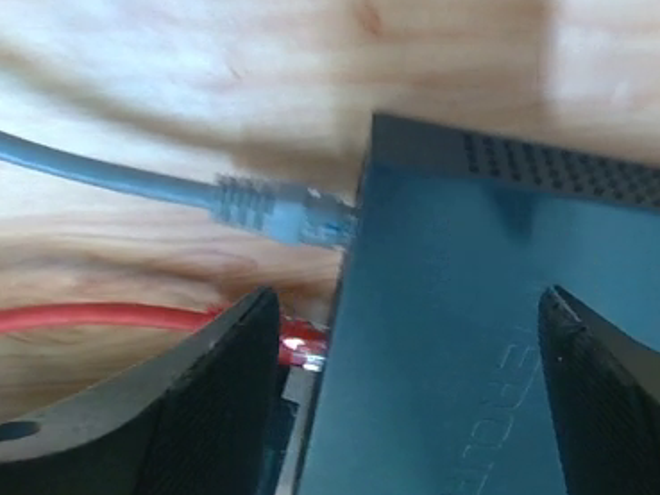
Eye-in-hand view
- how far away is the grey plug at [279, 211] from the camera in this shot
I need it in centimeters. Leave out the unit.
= 16.6
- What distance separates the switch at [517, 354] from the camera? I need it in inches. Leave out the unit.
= 7.1
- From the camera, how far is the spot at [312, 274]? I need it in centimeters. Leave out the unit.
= 20.0
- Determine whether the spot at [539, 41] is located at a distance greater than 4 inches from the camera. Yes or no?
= Yes
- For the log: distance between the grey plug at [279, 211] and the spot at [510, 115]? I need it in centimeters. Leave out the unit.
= 6.1
